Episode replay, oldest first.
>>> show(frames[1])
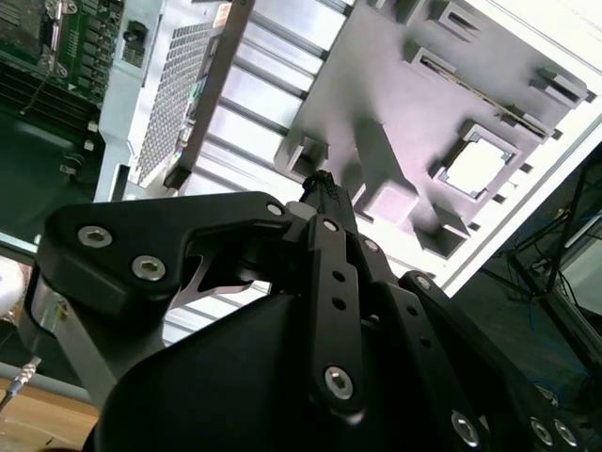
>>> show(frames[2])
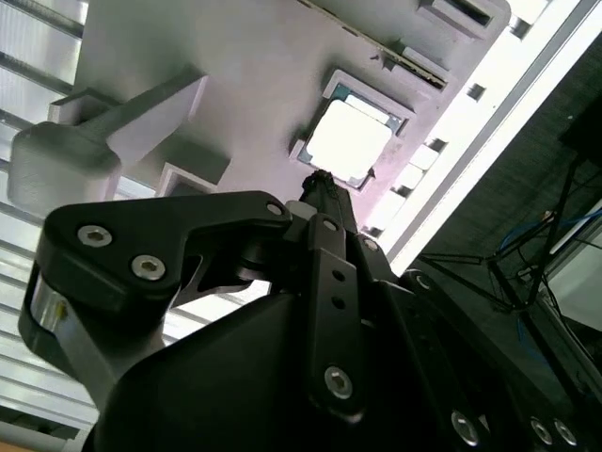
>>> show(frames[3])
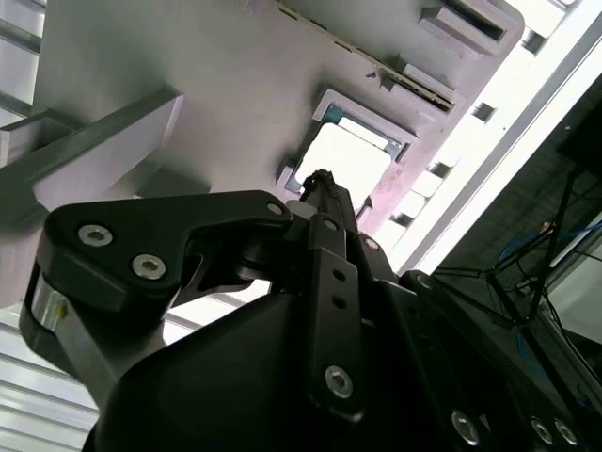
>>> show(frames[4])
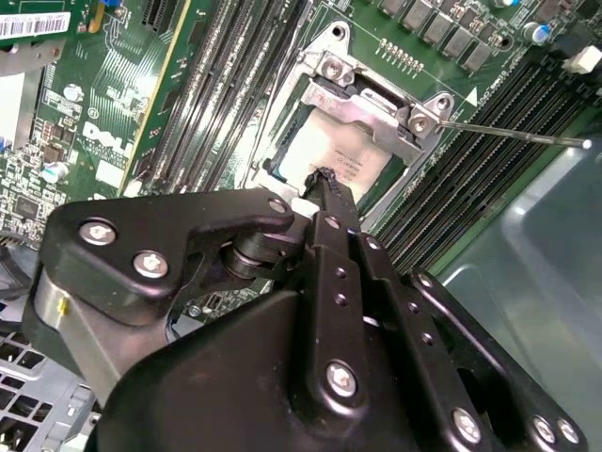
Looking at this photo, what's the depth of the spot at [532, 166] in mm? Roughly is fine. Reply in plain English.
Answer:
It's 181 millimeters away.
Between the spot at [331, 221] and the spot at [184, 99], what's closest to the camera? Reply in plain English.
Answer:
The spot at [331, 221] is nearer.
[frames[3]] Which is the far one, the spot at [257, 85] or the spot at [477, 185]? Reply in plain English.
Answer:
Farther: the spot at [477, 185]
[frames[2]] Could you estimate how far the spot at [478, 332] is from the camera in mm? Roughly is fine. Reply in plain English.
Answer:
That's 108 millimeters.
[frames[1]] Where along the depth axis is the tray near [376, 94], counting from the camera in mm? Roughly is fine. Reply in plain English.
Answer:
Its depth is about 340 millimeters.
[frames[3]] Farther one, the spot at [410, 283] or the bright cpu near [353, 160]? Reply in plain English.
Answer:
The bright cpu near [353, 160] is further.
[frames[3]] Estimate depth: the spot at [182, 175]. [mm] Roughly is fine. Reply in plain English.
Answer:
It's roughly 229 millimeters from the lens.
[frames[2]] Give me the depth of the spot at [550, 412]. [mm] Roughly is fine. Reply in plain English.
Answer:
About 88 millimeters from the camera.
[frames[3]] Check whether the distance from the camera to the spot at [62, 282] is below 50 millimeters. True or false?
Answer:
false
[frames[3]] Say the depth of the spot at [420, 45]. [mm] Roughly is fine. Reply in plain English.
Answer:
The depth is 188 millimeters.
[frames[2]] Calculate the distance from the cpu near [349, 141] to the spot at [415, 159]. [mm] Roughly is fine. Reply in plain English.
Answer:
roughly 56 millimeters
